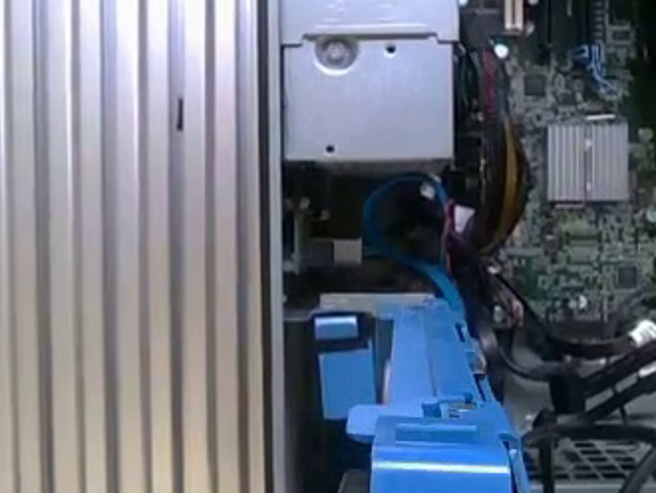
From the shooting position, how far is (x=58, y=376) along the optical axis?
46.6 cm

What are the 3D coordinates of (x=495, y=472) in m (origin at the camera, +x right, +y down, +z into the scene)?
(0.024, 0.032, 0.111)

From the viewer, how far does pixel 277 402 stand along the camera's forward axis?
11.44 inches

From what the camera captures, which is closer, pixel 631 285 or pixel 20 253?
pixel 631 285

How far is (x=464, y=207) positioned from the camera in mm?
408

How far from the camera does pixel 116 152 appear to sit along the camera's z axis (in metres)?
0.46

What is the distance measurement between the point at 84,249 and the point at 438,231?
22.0cm

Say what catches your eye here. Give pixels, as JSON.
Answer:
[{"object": "blue cable", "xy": [404, 199]}]

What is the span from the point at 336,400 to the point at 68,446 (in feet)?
0.77

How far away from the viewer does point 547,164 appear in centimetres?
42.3

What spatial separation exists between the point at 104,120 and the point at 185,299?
0.11m

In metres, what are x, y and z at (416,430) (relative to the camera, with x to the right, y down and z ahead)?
(0.014, 0.029, 0.124)

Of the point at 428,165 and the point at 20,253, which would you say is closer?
the point at 428,165

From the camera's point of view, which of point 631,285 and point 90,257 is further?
point 90,257

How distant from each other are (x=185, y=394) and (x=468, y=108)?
0.755ft

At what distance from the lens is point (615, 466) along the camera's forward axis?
1.244 feet

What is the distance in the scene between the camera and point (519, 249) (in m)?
0.43

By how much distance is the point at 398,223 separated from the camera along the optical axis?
373mm
